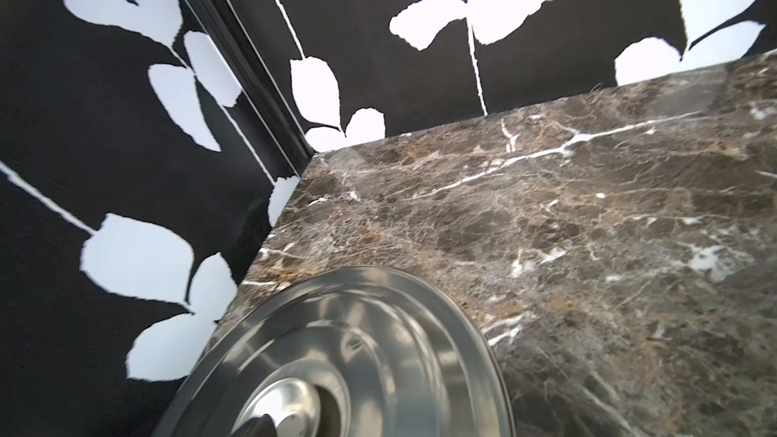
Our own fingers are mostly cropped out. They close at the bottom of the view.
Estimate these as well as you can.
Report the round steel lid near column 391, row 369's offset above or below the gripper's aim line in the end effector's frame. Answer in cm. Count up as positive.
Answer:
-6.7
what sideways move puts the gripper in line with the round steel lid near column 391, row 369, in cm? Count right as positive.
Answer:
-1.9
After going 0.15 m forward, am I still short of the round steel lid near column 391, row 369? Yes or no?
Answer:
No
